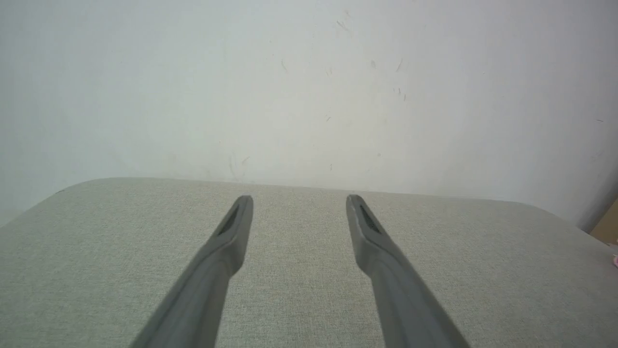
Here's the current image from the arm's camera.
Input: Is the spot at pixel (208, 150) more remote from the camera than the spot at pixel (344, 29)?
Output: Yes
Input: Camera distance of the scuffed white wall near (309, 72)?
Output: 53.2 cm
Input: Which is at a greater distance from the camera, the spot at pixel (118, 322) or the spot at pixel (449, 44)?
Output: The spot at pixel (449, 44)
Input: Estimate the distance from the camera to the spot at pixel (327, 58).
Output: 52.2 cm
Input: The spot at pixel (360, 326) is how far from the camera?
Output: 22.1 cm
